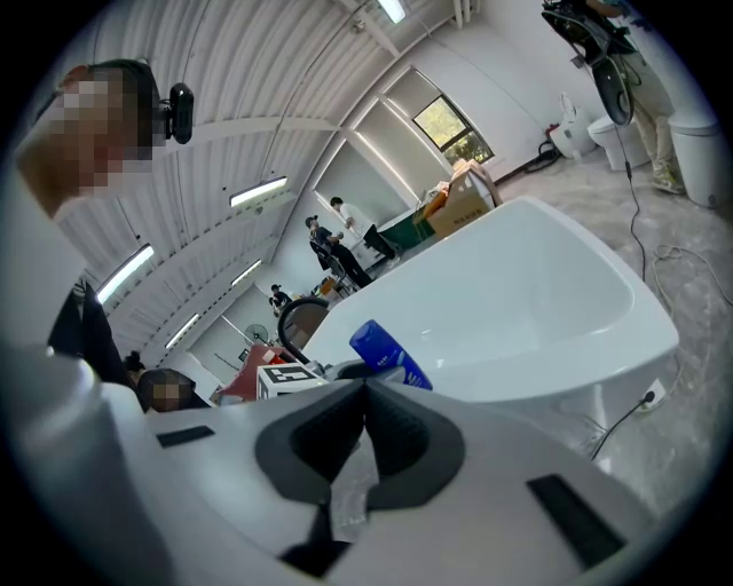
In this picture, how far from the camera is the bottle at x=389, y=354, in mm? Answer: roughly 249 mm
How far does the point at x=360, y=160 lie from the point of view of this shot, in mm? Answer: roughly 2958 mm
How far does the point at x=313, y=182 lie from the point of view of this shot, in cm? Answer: roughly 348.3 cm
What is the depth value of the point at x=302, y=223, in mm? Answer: roughly 4294 mm
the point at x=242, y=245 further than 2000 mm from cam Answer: yes
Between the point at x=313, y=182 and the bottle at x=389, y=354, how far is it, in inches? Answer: roughly 173.3 in
